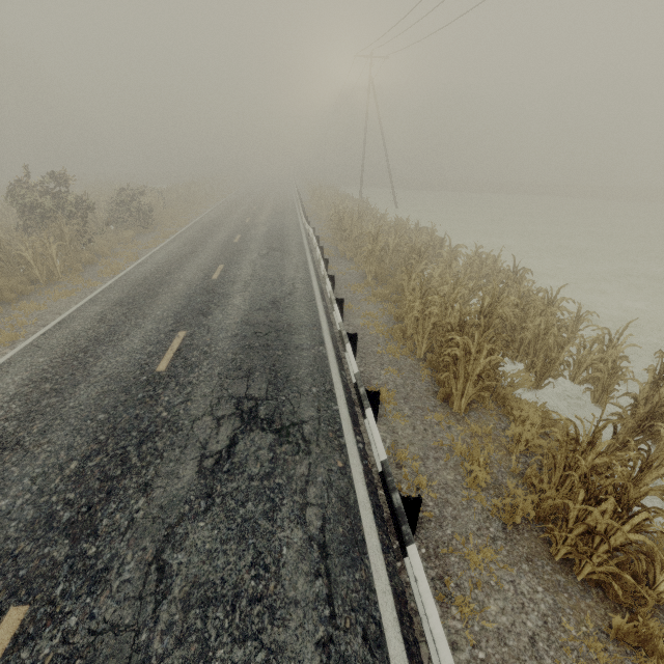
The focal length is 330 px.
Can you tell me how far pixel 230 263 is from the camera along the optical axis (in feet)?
45.2

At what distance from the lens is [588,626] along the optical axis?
3.48 metres

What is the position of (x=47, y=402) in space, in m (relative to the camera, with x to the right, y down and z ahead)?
(-5.13, 1.26, 5.98)

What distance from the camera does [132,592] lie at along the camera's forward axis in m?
3.41

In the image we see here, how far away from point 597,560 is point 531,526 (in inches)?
33.2

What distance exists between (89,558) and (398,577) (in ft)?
11.4

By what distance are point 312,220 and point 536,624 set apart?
24.7m

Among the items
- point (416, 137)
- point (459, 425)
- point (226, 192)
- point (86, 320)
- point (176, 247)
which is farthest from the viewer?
point (416, 137)

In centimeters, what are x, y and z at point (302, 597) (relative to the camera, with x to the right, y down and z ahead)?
(-31, 277, 347)

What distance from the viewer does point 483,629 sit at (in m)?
3.44

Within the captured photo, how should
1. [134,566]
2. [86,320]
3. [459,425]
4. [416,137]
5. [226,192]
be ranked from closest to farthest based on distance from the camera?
1. [134,566]
2. [459,425]
3. [86,320]
4. [226,192]
5. [416,137]

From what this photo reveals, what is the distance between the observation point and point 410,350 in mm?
8336

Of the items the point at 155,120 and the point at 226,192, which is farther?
the point at 155,120

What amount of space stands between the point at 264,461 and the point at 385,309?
6.82 metres

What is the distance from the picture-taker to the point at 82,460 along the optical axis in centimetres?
485

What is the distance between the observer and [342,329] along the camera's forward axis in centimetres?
720

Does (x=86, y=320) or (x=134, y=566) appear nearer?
(x=134, y=566)

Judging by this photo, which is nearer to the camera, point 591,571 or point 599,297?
point 591,571

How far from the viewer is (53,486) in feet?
14.6

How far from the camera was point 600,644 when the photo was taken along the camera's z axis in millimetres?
3199
